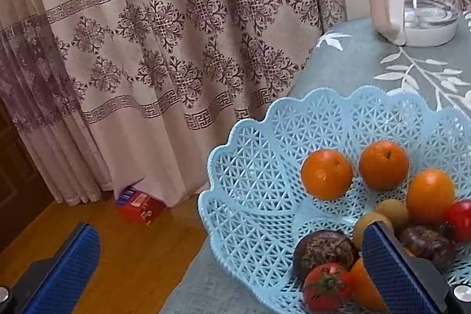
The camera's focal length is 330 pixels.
Question: distance camera the orange at (327, 171)
Measure in millimetres.
Answer: approx. 224 mm

Question: Would a 21 mm slot accommodate the orange at (327, 171) widthwise?
Answer: nope

Question: What's the camera's distance to the light blue lattice fruit basket (millimetres)?
Answer: approx. 224 mm

